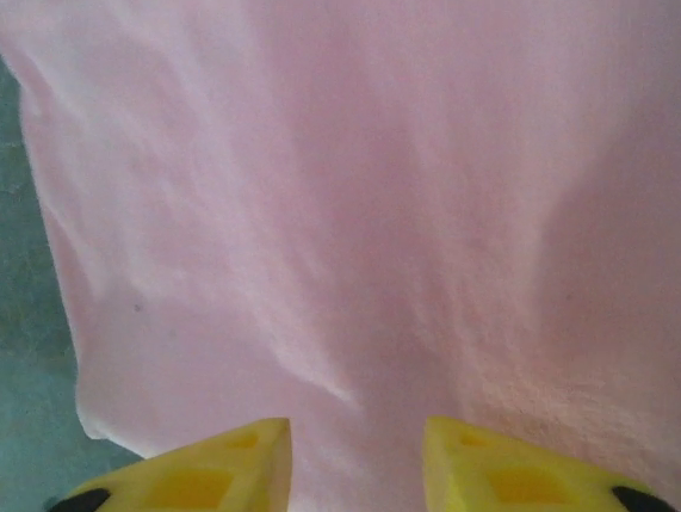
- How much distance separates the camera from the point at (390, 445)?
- 119 millimeters
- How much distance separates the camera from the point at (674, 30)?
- 72 millimeters
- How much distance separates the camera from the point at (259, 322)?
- 139 millimeters
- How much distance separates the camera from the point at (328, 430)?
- 131 millimeters
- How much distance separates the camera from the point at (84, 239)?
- 197 millimeters
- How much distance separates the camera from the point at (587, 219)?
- 85 millimeters
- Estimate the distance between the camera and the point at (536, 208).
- 90 millimeters
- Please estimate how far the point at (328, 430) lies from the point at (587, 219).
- 88 millimeters
